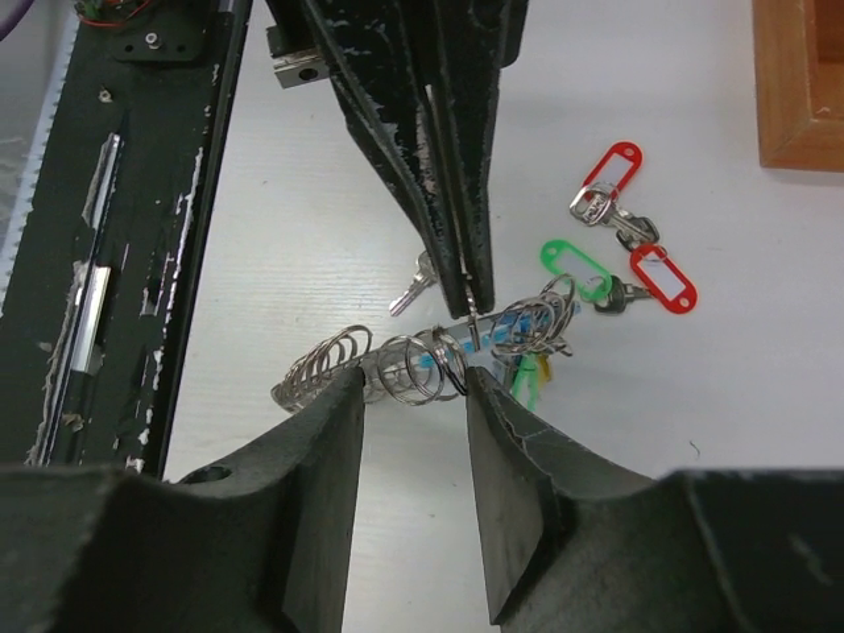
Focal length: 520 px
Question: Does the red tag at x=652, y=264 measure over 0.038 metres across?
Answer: No.

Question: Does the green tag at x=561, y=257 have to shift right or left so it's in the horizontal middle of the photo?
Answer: left

